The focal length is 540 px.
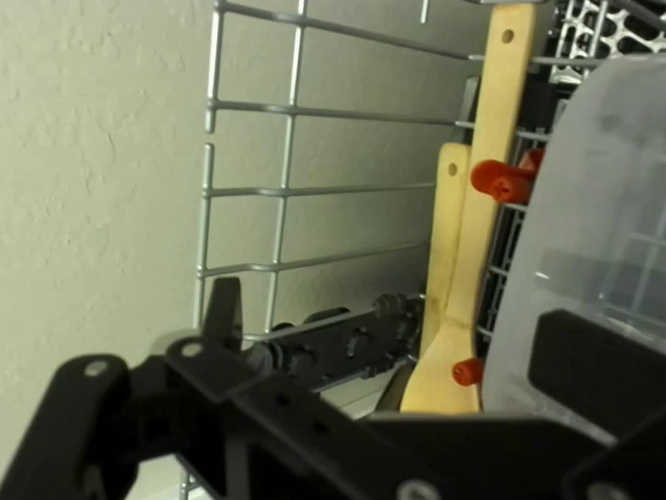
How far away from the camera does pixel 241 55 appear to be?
0.372 m

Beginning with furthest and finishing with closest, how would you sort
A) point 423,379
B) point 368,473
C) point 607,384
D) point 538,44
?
1. point 423,379
2. point 538,44
3. point 607,384
4. point 368,473

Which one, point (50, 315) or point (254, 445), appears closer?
point (254, 445)

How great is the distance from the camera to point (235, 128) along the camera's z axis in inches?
15.42

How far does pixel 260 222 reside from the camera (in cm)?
43.6

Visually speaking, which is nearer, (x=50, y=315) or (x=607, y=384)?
(x=607, y=384)

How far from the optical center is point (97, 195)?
33.9 cm

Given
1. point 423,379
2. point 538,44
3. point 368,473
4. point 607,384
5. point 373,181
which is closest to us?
point 368,473

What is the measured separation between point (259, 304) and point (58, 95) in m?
0.227

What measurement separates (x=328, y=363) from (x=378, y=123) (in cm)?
22.8

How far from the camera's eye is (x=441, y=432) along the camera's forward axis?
9.6cm

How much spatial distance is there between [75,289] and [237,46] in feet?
0.656

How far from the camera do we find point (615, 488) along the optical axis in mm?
75

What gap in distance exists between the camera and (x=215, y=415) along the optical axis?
0.097 metres

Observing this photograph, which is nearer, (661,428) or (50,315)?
(661,428)

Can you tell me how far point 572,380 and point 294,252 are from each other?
13.50 inches

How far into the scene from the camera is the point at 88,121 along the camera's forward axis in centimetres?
32.0

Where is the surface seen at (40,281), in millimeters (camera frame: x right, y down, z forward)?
(-188, 20, 332)

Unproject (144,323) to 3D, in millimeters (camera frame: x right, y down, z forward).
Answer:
(-142, 55, 396)

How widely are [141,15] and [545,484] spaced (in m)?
0.332

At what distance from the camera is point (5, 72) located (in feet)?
0.930

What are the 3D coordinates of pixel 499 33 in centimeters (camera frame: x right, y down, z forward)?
(9.4, -12.3, 31.5)

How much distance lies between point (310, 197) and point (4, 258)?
242 mm
